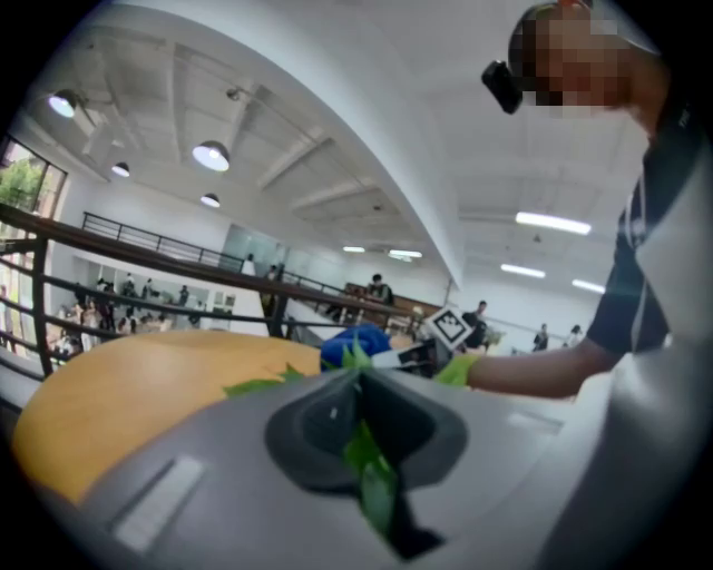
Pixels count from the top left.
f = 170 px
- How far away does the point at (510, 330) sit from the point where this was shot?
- 4146 mm.
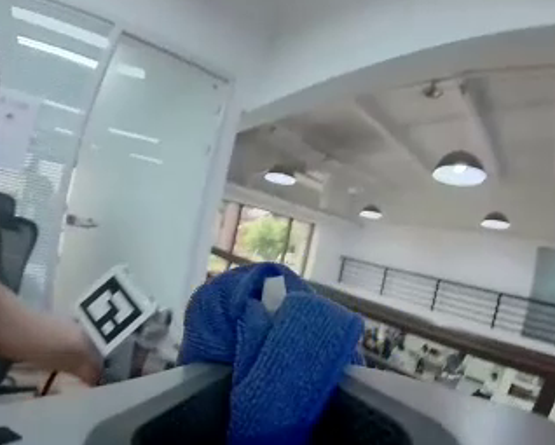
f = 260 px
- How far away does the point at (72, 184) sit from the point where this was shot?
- 1459 mm.
